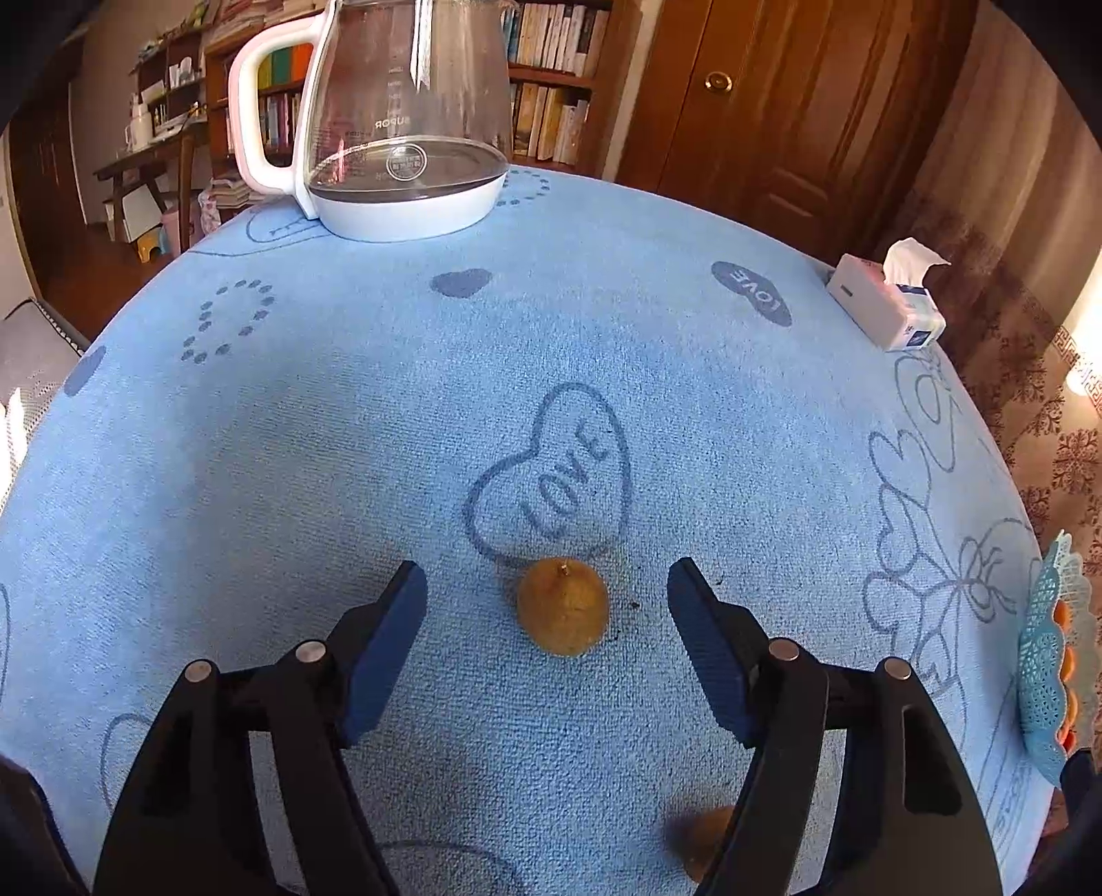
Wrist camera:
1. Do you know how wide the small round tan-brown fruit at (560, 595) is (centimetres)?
roughly 2.5 cm
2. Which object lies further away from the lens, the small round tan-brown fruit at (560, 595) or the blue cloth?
the blue cloth
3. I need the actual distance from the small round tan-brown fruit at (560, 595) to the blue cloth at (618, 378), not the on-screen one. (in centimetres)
roughly 11.2 cm
